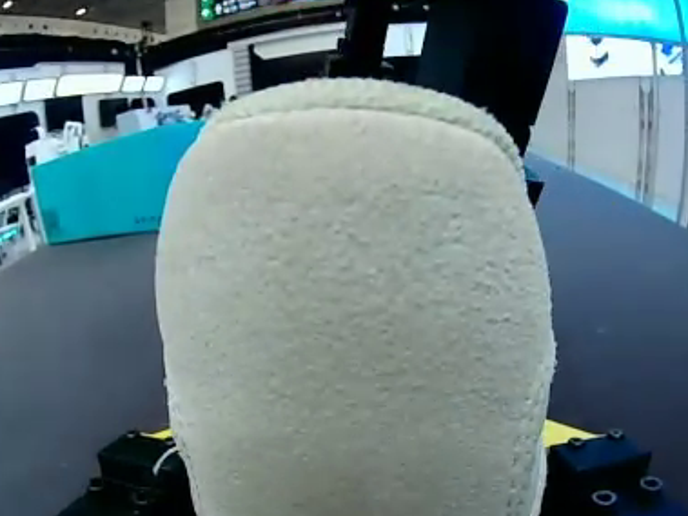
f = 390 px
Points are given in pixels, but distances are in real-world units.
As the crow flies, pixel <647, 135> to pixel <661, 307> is 379.9 cm.
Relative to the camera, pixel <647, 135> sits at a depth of 265.9 cm.
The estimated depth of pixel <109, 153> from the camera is 44.8 cm.
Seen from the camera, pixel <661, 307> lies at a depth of 19.2 cm.
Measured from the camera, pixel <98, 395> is 17.7 cm away.
